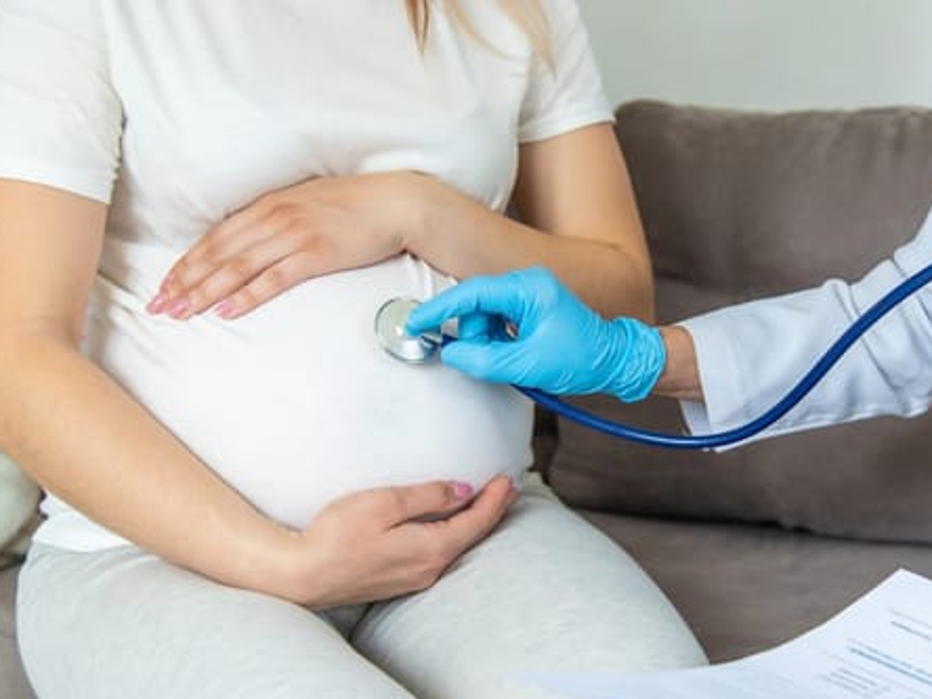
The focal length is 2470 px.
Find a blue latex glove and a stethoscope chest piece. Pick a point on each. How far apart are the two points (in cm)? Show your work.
Blue latex glove: at (542, 336), depth: about 164.7 cm
Stethoscope chest piece: at (404, 339), depth: about 166.6 cm
Offset in the image plane: about 9.4 cm
Depth offset = 166.6 - 164.7 = 1.9 cm
Distance = sqrt(offset in the image plane^2 + depth offset^2) = sqrt(9.4^2 + 1.9^2) = 9.6 cm
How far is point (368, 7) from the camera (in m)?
1.778
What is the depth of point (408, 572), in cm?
163.3
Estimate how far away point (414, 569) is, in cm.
163.5
